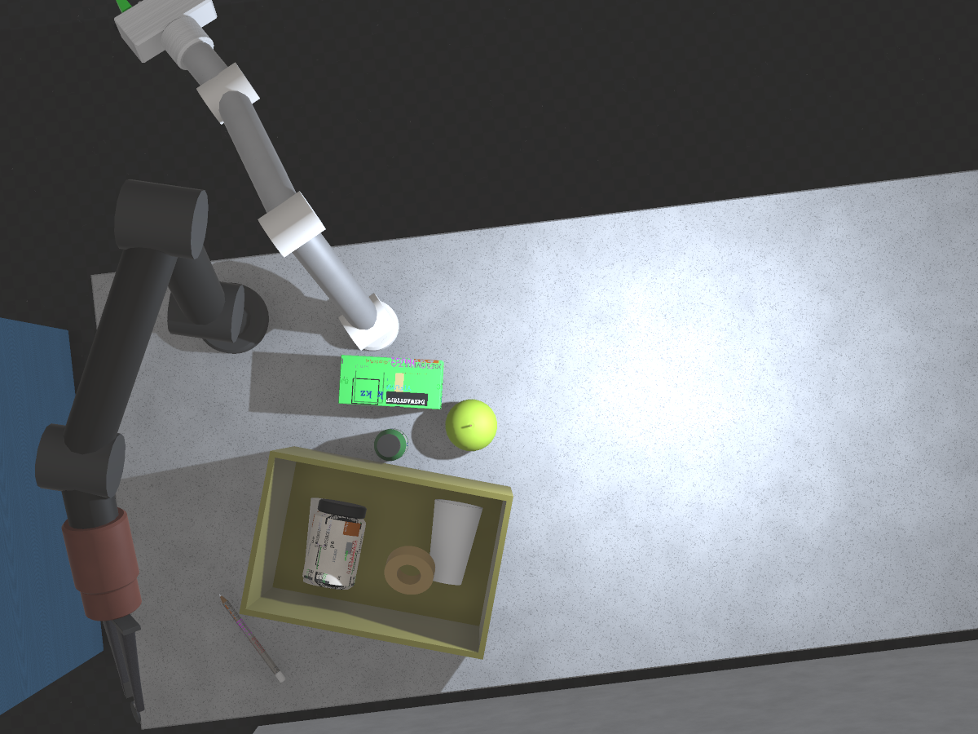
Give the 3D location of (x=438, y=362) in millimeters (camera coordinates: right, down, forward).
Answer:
(-66, -6, 1910)

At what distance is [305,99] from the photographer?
2931 millimetres

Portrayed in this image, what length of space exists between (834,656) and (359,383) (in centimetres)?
142.3

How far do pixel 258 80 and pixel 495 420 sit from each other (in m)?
1.275

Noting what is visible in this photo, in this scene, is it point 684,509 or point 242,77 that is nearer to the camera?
point 242,77

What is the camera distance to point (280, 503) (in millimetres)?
1900

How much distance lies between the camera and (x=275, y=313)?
199.0 centimetres

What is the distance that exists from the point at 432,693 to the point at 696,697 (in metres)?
0.852

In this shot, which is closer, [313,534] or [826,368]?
[313,534]

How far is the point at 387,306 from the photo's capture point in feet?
6.421

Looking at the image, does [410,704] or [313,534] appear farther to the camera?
[410,704]

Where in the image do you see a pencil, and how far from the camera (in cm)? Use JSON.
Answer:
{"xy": [253, 639], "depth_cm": 196.8}

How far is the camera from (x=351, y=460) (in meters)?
1.895

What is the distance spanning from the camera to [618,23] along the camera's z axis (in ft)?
9.632

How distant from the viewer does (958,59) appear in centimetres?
293.4

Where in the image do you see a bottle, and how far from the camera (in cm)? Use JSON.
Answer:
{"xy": [390, 444], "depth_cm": 189.7}

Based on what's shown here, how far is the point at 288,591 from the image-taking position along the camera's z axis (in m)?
1.962

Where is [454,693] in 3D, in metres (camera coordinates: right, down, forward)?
(-0.069, 0.649, 2.897)

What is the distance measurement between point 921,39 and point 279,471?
1.768m
